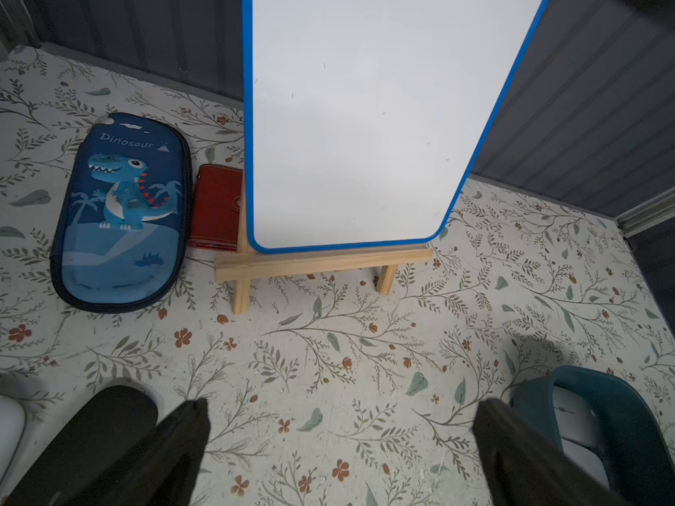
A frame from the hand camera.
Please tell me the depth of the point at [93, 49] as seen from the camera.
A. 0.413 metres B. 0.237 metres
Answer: A. 0.413 metres
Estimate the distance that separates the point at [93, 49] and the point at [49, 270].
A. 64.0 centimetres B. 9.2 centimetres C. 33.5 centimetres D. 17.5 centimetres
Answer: C. 33.5 centimetres
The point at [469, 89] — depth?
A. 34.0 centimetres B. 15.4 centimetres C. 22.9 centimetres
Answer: C. 22.9 centimetres
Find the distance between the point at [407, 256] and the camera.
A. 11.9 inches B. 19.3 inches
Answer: A. 11.9 inches
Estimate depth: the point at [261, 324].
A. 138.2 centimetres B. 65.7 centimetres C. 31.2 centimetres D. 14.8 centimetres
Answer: C. 31.2 centimetres
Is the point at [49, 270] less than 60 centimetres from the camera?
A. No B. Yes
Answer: B. Yes
